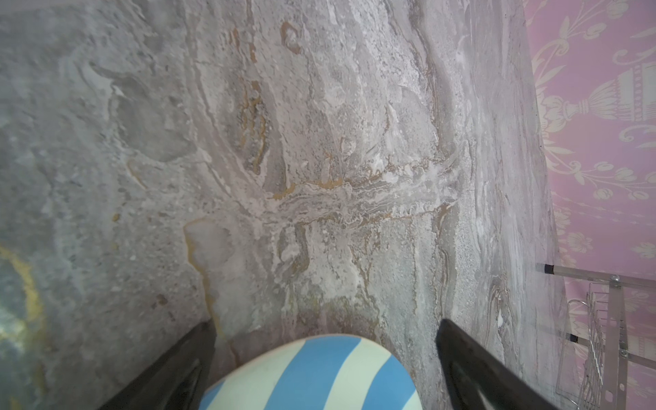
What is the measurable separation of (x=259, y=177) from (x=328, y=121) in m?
0.053

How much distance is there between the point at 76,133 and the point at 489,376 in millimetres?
147

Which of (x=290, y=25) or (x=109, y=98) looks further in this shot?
(x=290, y=25)

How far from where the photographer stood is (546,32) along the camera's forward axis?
0.379 metres

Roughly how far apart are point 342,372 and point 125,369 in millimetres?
98

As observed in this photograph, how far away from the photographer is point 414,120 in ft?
0.604

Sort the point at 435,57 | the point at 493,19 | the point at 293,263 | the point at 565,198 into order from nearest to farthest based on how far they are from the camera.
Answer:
the point at 293,263, the point at 435,57, the point at 493,19, the point at 565,198

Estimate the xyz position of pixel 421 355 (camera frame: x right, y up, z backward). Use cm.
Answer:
(7.9, -11.9, -19.0)

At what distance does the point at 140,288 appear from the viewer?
0.277 ft

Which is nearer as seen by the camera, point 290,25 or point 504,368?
point 504,368

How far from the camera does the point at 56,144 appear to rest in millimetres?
73

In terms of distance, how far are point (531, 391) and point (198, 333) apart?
0.338 feet

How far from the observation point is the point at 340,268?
13.9cm

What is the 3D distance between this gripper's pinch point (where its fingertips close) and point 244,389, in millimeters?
39

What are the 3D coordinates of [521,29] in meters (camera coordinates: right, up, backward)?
(0.298, 0.244, -0.348)

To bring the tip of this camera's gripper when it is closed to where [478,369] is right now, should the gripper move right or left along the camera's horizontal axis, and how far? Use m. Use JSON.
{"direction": "right", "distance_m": 0.048}

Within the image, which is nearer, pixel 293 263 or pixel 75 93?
pixel 75 93

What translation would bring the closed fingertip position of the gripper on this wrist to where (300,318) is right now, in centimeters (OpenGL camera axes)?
(-1.3, -0.8, -2.9)

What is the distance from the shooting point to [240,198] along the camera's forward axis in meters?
0.106

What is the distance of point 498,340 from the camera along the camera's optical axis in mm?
290

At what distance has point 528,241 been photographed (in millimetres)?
366

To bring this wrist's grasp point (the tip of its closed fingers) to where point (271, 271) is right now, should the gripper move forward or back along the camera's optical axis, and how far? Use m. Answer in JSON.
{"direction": "forward", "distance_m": 0.020}

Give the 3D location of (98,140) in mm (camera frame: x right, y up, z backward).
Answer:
(-78, 19, -78)

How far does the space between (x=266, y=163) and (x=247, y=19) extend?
2.49 inches

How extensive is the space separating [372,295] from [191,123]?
0.139m

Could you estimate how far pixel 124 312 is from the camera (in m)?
0.082

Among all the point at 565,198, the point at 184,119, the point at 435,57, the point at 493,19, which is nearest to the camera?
the point at 184,119
